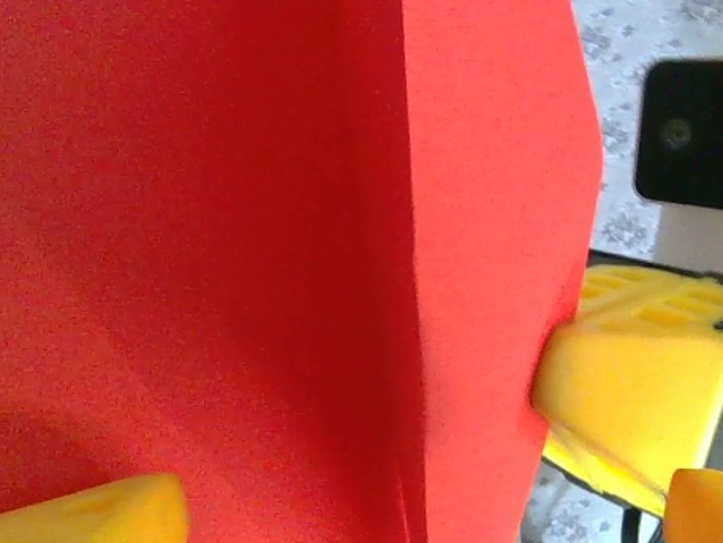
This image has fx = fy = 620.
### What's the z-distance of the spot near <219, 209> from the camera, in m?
0.097 m

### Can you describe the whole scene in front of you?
A large, smooth red item fills most of the close-up view, with a darker area on the left and a brighter strip on the right. Yellow gripper-like parts appear near the bottom and on the right, where one dents the red edge. Behind them is a pale surface with a grey floral-looking pattern, and a black rounded part is at the upper right.

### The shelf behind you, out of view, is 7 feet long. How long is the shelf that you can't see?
The shelf is 7 feet long.

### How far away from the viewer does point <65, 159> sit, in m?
0.088 m

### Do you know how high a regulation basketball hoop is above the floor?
A regulation basketball hoop is 10 feet, or about 3.05 metres, above the floor.

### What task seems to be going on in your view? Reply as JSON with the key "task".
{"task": "handling a soft red item with yellow grippers"}

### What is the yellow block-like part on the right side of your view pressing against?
It is pressing against the edge of the large red item.

